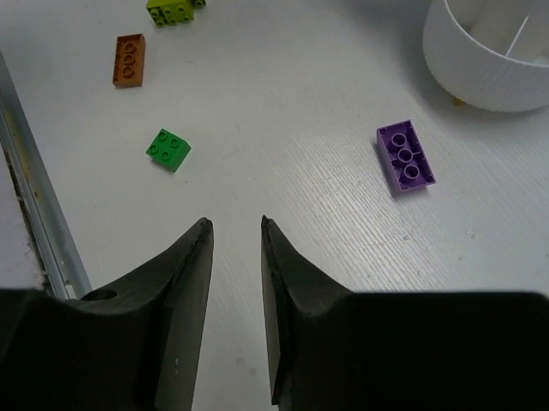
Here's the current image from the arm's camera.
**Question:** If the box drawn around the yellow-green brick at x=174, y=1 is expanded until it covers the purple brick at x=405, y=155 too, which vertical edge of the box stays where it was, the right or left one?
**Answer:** Left

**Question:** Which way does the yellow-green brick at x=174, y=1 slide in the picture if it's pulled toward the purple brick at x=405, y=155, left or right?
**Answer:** Right

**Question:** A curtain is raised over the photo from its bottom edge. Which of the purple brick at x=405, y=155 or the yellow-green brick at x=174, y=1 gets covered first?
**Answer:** The purple brick

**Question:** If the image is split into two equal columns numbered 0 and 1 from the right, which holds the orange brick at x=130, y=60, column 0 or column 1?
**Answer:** Column 1

